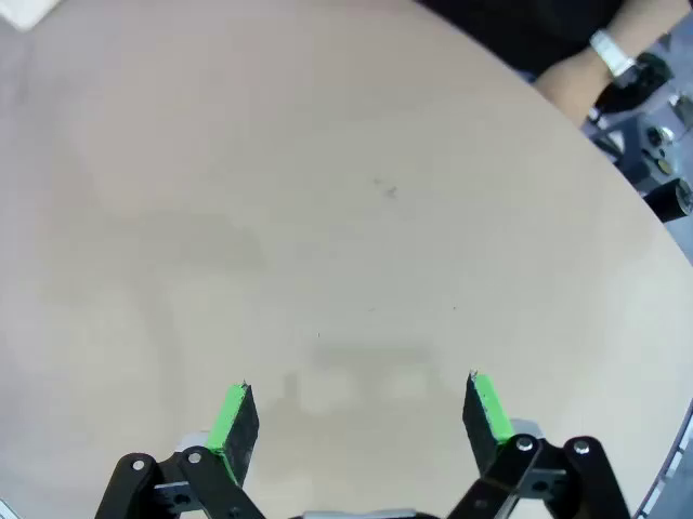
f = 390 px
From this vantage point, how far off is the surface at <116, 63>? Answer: It's about 0.269 metres away.
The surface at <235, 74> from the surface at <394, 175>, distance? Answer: They're about 0.148 metres apart.
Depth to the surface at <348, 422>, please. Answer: Around 0.253 metres.
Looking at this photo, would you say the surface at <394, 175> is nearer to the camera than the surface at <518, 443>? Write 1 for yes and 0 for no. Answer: 0
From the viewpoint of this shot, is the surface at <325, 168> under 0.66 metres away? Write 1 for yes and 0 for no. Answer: 1
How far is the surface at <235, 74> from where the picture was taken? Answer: It's 0.281 metres away.
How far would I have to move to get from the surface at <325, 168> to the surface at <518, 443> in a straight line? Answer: Just about 0.227 metres.
